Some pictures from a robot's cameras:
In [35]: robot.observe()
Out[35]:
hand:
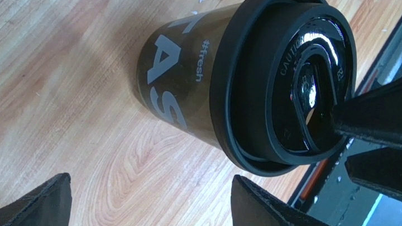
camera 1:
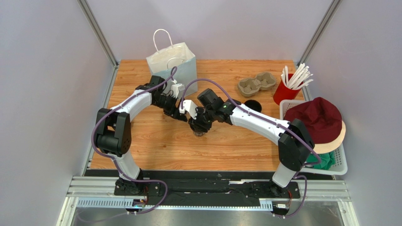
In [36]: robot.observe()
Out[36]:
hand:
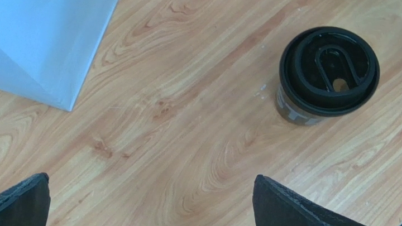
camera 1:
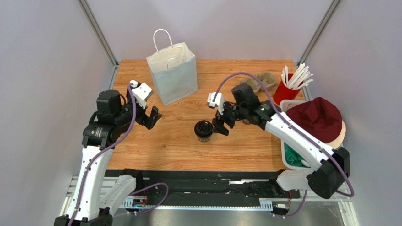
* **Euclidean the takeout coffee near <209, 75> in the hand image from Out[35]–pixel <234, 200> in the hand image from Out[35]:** 0.05 m.
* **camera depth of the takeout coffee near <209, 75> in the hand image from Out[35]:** 0.16 m.
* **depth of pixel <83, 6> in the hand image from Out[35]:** 0.20 m.
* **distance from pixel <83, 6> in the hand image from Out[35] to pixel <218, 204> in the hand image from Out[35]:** 0.19 m.
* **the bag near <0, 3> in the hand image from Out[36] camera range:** 0.27 m.
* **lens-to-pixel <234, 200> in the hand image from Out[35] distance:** 0.14 m.
